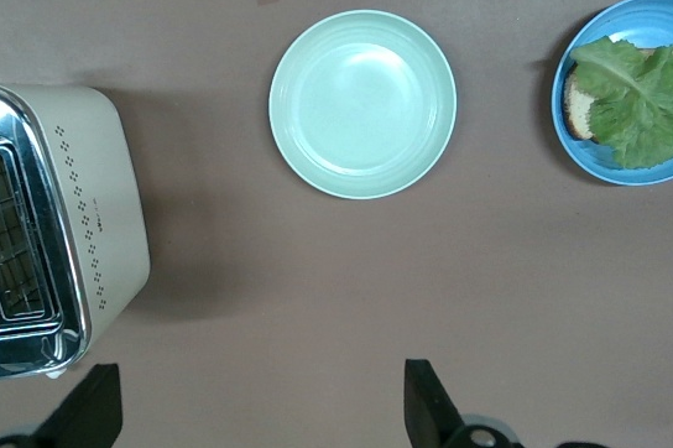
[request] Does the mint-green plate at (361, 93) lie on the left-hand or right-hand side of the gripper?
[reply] right
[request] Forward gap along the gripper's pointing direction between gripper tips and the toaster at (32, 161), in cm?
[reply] 21.3
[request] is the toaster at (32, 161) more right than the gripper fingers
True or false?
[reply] False
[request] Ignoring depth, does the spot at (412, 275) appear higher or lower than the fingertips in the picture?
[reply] Higher
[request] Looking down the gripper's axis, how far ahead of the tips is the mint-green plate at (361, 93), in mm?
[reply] 371
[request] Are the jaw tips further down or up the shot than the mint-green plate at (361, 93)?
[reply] Down
